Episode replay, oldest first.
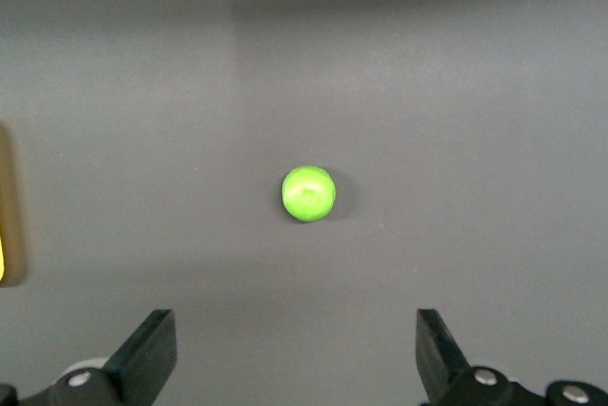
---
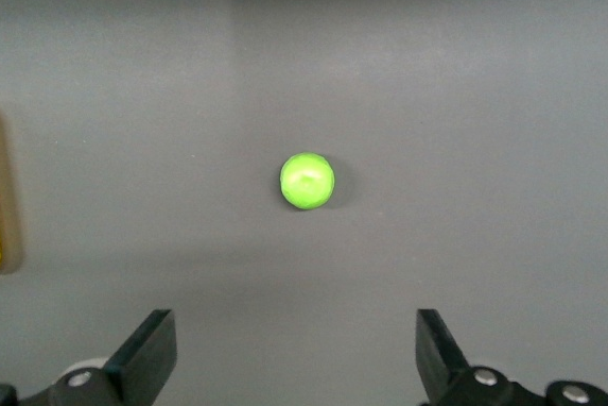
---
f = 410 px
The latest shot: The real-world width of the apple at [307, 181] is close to 74 mm.
